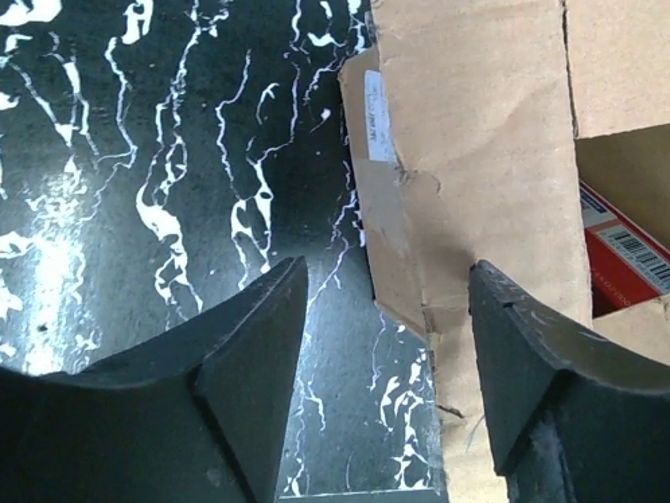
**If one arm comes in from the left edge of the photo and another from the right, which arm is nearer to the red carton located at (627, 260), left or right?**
right

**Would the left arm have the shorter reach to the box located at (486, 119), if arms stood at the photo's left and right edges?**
no

